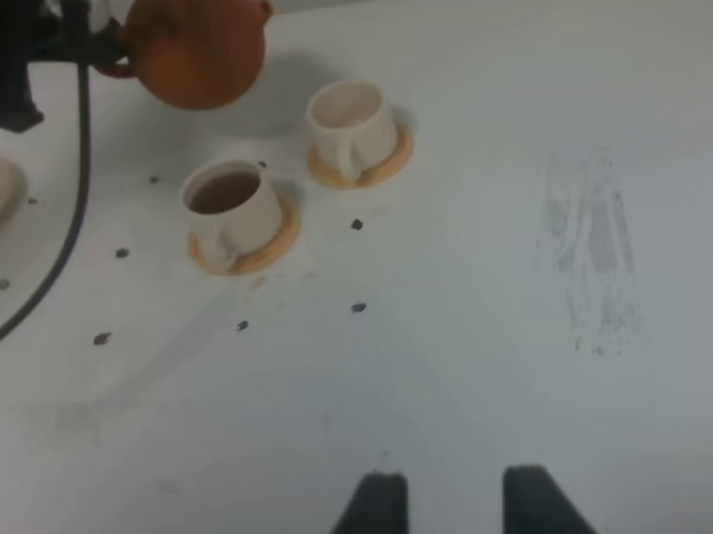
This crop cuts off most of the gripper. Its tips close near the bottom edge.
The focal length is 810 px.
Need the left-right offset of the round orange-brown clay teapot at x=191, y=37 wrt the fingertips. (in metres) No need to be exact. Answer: left: 0.13 m
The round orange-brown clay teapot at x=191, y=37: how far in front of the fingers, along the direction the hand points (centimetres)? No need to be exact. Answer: 38 cm
